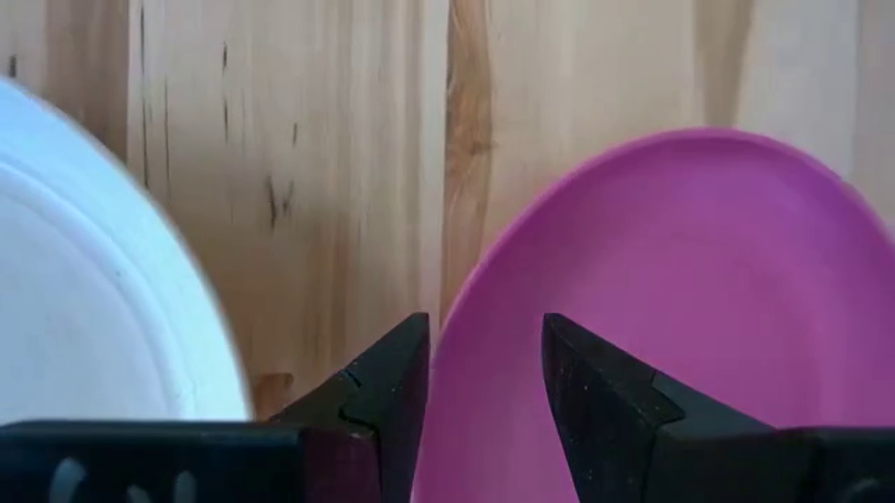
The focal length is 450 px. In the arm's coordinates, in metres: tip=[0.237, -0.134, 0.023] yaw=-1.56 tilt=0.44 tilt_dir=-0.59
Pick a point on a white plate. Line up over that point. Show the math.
White plate: at (119, 354)
Going straight down, the gripper lands at: (458, 319)
Offset right in the image ≈ -0.092 m
Offset up in the image ≈ -0.007 m
Image right, in the arm's axes = (cos(yaw), sin(yaw)) = (cos(-1.56), sin(-1.56)) = (0.011, -1.000)
Image up, in the arm's axes = (-sin(yaw), cos(yaw)) = (1.000, 0.011)
Move = offset right × image right + offset up × image up = -0.092 × (0.011, -1.000) + (-0.007) × (1.000, 0.011) = (-0.008, 0.092) m
Goal = tip + move = (0.237, -0.134) + (-0.008, 0.092) = (0.229, -0.042) m
Length of the move = √((-0.008)² + 0.092²) = 0.092 m
Already lined up (within 0.02 m)? 0.092 ≥ 0.02, so no
